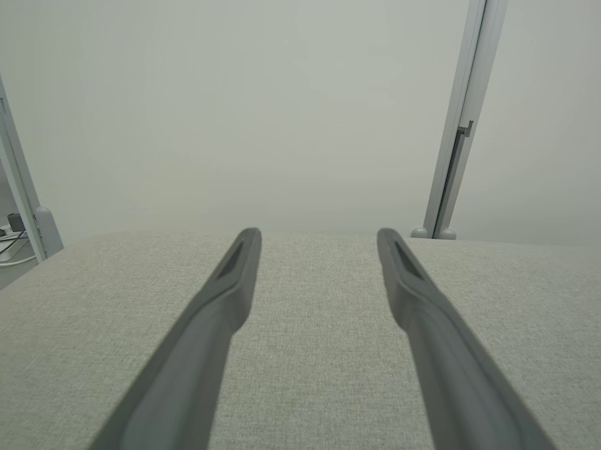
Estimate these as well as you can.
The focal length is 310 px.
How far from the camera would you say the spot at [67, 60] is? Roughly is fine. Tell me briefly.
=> About 672 mm from the camera.
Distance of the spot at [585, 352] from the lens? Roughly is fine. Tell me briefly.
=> Approximately 245 mm.
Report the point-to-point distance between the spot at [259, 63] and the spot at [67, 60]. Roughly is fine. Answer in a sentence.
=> I get 420 mm.
